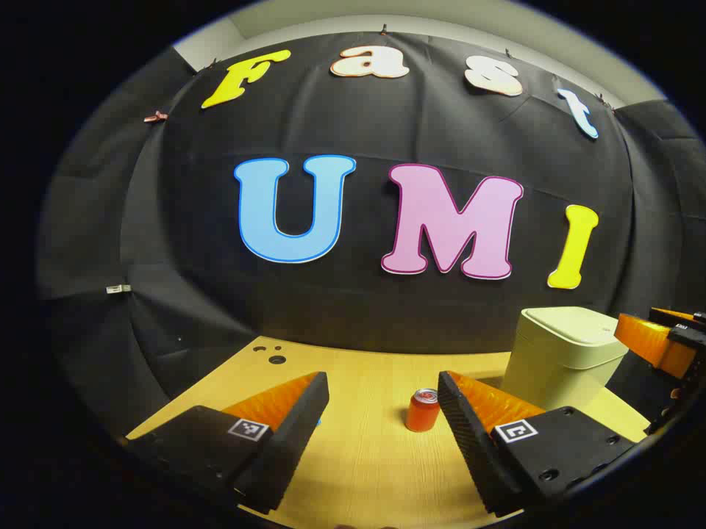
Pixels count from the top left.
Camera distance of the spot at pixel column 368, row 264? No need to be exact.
60 cm.
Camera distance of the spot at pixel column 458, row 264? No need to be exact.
56 cm.
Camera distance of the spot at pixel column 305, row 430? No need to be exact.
10 cm.
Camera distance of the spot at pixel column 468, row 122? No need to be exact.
48 cm.
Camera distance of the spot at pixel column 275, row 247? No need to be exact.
61 cm.
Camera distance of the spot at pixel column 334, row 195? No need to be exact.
57 cm.
